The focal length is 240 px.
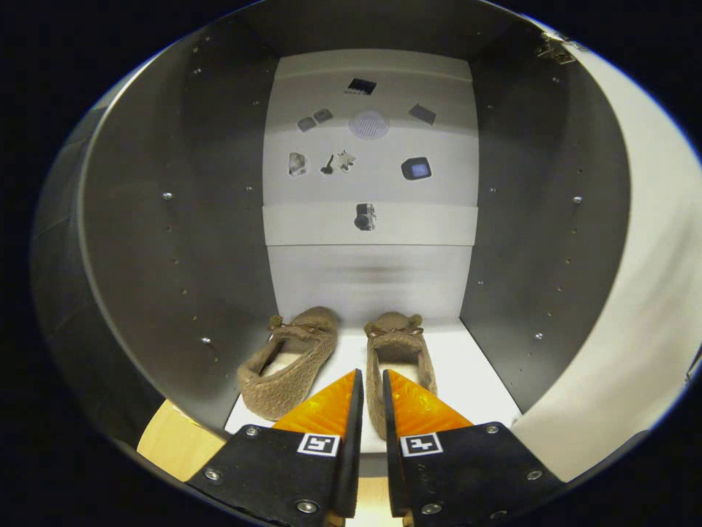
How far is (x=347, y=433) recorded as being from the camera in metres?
0.073

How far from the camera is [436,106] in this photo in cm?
28.8

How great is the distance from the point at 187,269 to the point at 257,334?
172 millimetres

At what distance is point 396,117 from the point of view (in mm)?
302

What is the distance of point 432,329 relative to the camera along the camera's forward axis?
365 millimetres

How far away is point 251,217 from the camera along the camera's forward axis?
316 millimetres

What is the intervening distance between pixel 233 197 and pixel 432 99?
0.347 m

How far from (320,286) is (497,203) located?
303 millimetres

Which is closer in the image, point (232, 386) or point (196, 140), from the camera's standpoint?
point (196, 140)

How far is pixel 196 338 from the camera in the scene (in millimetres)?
190

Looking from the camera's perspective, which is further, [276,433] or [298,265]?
[298,265]

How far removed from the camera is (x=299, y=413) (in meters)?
0.089

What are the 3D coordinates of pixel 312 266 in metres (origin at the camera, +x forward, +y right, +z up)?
(0.374, -0.061, -0.004)

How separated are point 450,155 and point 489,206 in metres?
0.110

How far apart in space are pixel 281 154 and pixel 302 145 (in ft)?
0.120

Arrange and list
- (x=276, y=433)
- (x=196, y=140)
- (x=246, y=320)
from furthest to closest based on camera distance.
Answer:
1. (x=246, y=320)
2. (x=196, y=140)
3. (x=276, y=433)

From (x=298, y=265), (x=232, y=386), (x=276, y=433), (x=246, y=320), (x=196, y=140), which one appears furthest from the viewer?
(x=298, y=265)

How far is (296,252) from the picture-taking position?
1.206 ft

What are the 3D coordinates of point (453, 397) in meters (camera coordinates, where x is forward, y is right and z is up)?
(0.217, 0.114, -0.178)

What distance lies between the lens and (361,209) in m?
0.344

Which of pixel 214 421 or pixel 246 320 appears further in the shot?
pixel 246 320

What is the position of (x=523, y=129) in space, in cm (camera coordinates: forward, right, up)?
(17.6, 19.0, 18.0)

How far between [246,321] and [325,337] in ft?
0.367
